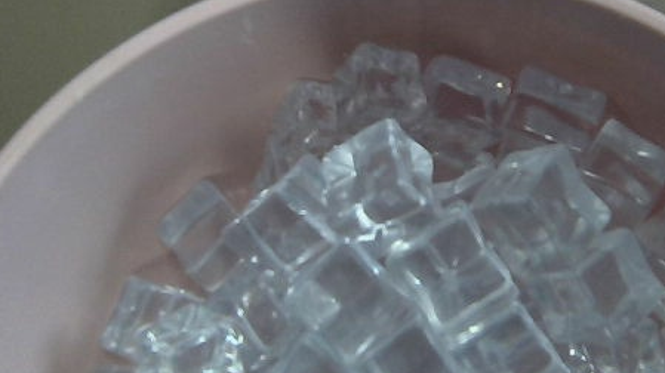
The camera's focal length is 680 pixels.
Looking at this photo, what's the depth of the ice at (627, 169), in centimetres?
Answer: 17.1 centimetres.
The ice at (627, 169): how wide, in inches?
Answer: 0.8 inches.
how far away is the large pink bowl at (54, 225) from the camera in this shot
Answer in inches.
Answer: 5.8 inches.
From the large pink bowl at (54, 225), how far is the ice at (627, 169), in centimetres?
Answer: 13.4 centimetres.
